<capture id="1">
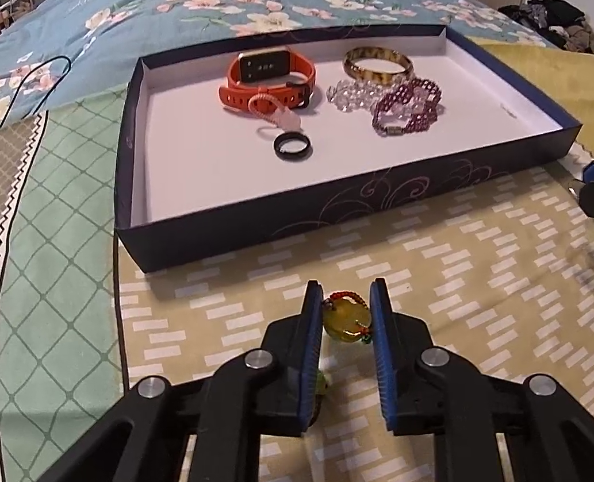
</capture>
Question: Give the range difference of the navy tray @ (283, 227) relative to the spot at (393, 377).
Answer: That's about 8.8 centimetres.

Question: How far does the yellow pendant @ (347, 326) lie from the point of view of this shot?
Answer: It's roughly 12.1 centimetres from the lens.

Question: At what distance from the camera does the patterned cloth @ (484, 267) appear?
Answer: 15.7 centimetres, roughly.

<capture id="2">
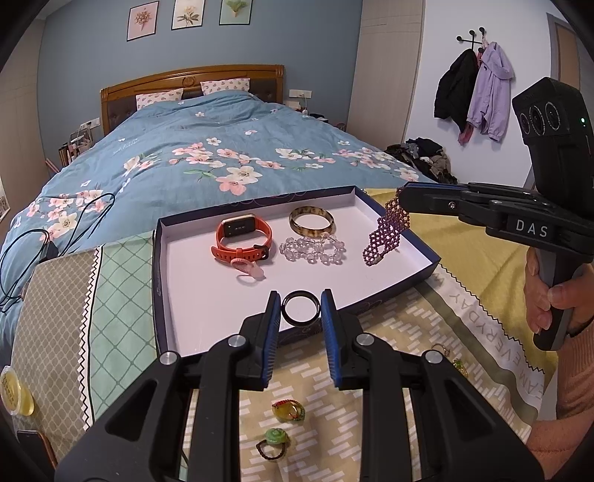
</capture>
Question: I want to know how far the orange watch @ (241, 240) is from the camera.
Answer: About 27.3 centimetres from the camera.

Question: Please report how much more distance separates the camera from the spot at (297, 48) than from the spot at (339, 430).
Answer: Estimated 159.3 centimetres.

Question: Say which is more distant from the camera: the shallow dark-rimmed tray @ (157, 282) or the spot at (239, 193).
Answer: The spot at (239, 193) is farther.

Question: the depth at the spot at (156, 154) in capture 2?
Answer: I'd estimate 62.1 centimetres.

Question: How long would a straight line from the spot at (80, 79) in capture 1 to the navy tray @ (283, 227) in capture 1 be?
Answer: That's roughly 43.7 centimetres.

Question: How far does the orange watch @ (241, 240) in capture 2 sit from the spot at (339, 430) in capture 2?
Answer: About 22.9 centimetres.

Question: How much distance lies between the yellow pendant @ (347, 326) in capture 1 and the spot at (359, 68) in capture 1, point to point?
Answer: Roughly 21.7 centimetres in a straight line.

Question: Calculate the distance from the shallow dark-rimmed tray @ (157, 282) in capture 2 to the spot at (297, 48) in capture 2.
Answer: Looks like 249.4 centimetres.

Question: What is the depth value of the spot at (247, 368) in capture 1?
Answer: Its depth is about 8.0 centimetres.

